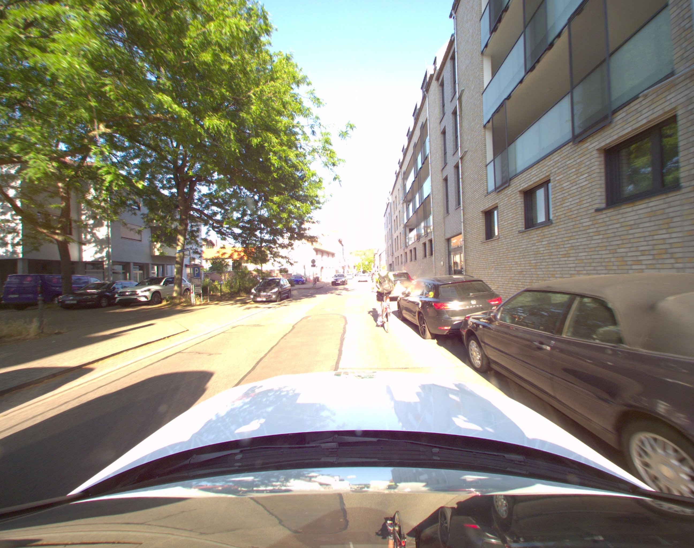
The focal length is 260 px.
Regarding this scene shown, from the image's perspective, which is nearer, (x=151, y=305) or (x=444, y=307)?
(x=444, y=307)

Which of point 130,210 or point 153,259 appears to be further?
point 153,259

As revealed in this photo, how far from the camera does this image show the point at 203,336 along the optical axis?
23.8 ft

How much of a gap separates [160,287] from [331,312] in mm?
11377

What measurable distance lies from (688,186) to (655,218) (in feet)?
1.90

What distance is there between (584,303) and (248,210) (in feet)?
34.0

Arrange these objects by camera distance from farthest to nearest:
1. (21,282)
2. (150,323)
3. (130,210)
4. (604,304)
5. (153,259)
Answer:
1. (153,259)
2. (130,210)
3. (21,282)
4. (150,323)
5. (604,304)

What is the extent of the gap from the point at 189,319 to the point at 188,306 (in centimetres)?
490

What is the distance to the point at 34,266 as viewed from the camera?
64.3 feet

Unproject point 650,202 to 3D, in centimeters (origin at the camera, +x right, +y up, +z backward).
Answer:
(505, 116, -440)

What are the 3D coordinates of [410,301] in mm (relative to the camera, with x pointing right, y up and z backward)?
(1646, -810, -7270)

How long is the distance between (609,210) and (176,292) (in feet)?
60.0

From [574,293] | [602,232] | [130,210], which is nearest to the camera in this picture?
[574,293]

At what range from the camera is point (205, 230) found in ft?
64.4

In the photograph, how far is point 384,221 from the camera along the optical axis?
58515mm

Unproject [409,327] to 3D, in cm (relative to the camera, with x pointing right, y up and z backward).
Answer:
(168, -156, -754)

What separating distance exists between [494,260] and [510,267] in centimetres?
109

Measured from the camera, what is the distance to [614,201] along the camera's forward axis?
5.29 meters

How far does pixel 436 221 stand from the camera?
56.5ft

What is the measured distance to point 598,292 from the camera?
221cm

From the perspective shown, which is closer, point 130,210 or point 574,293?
point 574,293

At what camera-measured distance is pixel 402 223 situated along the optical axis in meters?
31.4

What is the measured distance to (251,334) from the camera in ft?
23.4
